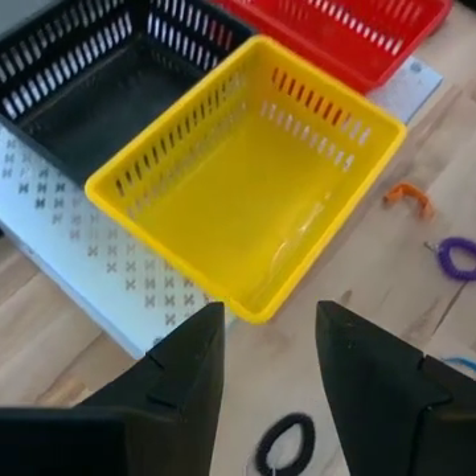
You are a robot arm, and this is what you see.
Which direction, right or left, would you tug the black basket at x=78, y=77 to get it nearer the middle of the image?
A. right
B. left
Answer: A
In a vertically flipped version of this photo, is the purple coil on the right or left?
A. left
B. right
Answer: B
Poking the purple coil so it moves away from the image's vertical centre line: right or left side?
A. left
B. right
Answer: A
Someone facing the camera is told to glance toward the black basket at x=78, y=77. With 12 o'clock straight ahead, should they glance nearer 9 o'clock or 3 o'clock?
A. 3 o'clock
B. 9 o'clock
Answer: A
